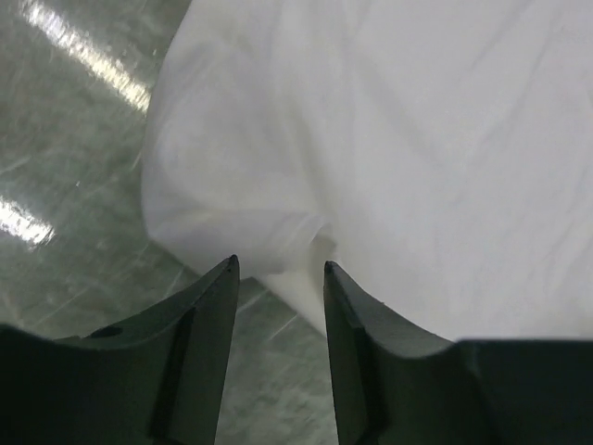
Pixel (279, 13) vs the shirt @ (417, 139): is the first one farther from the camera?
Nope
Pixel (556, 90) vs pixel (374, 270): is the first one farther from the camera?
Yep
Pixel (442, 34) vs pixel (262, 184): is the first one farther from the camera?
Yep
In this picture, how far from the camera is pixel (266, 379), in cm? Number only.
23.8
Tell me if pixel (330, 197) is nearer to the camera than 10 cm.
Nope
